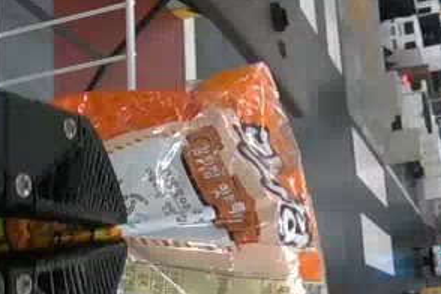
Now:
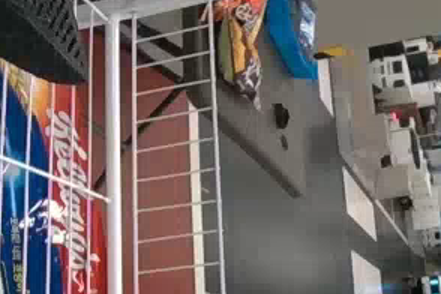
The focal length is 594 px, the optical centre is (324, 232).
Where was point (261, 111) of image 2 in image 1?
[254, 3]
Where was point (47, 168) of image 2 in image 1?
out of view
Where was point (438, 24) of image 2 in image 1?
out of view
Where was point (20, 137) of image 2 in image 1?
out of view
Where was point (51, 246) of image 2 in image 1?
out of view
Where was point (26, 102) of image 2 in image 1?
out of view
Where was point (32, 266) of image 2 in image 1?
out of view
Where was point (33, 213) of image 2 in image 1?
out of view
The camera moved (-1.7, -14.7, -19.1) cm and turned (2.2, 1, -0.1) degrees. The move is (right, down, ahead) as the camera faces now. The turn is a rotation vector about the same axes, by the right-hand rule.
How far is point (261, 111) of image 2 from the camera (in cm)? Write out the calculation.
In image 1: (254, 3)
Lens distortion: small
Without the rotation = (254, 3) rotated by (-2.2, -1, 0.1) degrees = (245, 28)
Disparity in y = 28 - 111 = -83 px
Pixels from centre = 28 - 232 = -204 px
Depth = (focal length · move down - pixels from centre · move ahead) / disparity = (594 · (-14.7) - (-204) · (-19.1)) / (-83) = (-8731.8 - 3896.4) / (-83) = -12628.2 / (-83) = 152.1 cm
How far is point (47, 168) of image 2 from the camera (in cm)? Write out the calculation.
In image 1: out of view, so can't triangulate
Depth ≈ 45.7 cm
